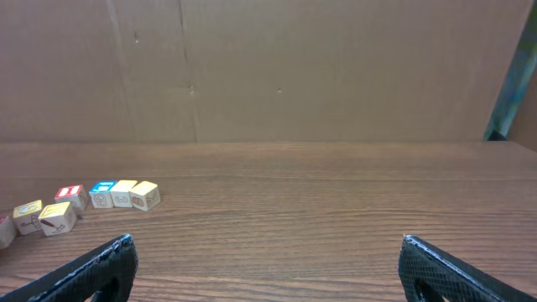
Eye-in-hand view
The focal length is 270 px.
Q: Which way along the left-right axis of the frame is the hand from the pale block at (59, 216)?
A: Right
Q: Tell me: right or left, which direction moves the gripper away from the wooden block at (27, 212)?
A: Right
